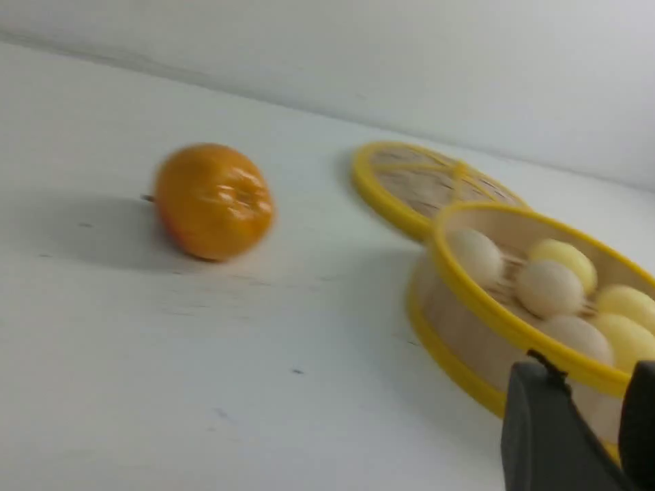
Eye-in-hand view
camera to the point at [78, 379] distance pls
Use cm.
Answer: 31.8
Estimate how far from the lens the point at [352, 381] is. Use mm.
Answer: 383
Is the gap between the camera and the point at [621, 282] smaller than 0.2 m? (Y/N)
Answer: N
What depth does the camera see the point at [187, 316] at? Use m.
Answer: 0.384
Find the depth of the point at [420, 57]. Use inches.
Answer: 30.3
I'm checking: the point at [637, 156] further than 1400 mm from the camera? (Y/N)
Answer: N
